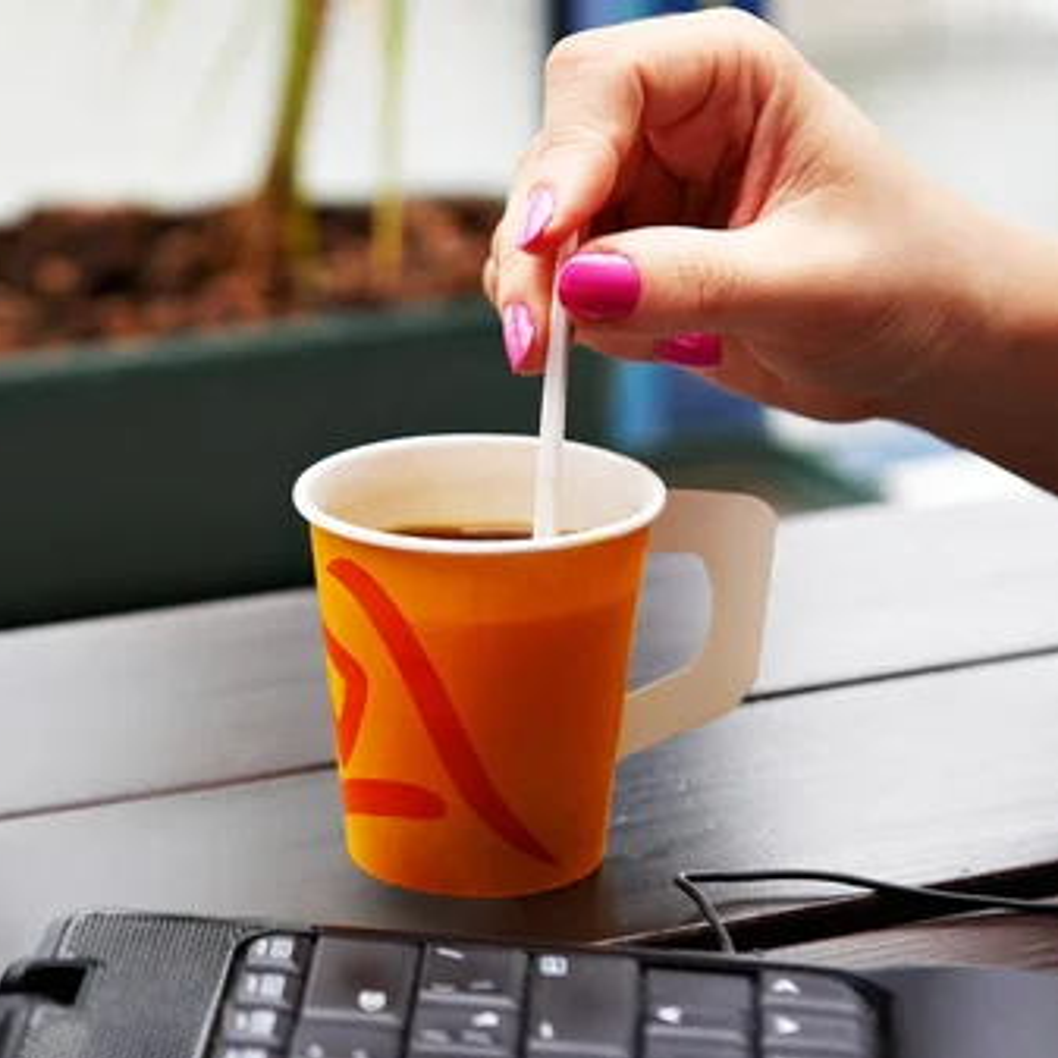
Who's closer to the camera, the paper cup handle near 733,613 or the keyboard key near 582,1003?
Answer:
Should be the keyboard key.
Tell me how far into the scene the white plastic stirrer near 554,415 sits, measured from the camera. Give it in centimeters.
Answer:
Looks like 59.4 centimeters.
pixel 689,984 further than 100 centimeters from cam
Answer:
Nope
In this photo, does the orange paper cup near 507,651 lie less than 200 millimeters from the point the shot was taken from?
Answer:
Nope
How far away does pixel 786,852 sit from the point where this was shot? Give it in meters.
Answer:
I'd estimate 0.622 meters.
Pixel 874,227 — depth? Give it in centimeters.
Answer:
The camera is 66.6 centimeters from pixel 874,227.
